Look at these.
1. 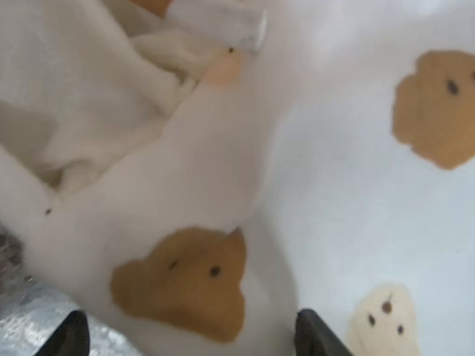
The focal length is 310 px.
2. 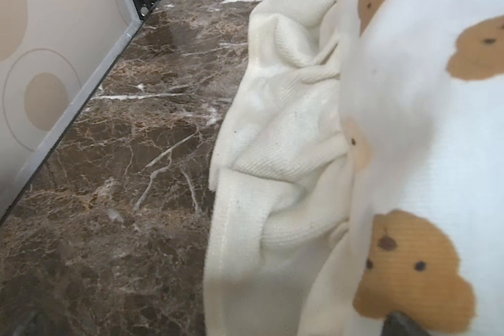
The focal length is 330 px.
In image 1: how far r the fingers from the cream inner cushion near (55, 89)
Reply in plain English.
8.0 cm from the fingertips.
